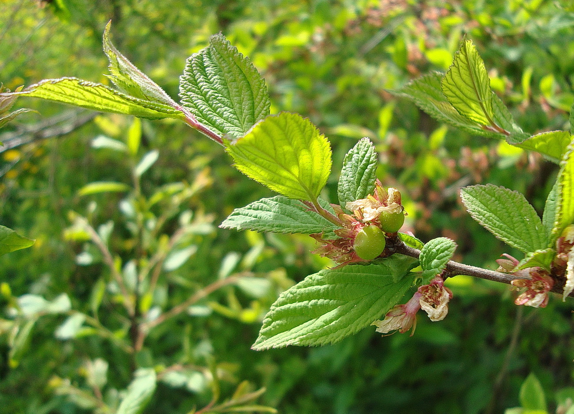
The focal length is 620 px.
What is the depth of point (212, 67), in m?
0.16
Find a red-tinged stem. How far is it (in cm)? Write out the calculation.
Location: (199, 126)
Edge pixels: (175, 106), (224, 145)
Size in the image = √((224 - 175)² + (145 - 106)²) = 63 px
True size ≈ 1.6 cm
Depth = focal length × true size / size in the image = 620 × 1.6 / 63 = 15.7 cm
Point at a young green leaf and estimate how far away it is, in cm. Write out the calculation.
Location: (96, 98)
Edge pixels: (0, 95), (184, 115)
Size in the image = √((184 - 0)² + (115 - 95)²) = 185 px
True size ≈ 4.4 cm
Depth = focal length × true size / size in the image = 620 × 4.4 / 185 = 14.7 cm
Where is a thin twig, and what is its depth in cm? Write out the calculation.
Location: (111, 265)
Edge pixels: (82, 217), (134, 314)
Size in the image = √((134 - 82)² + (314 - 217)²) = 110 px
True size ≈ 6.3 cm
Depth = focal length × true size / size in the image = 620 × 6.3 / 110 = 35.5 cm
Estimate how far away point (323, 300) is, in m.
0.16
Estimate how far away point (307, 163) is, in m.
0.15
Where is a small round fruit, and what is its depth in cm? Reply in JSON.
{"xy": [369, 242], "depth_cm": 14.7}
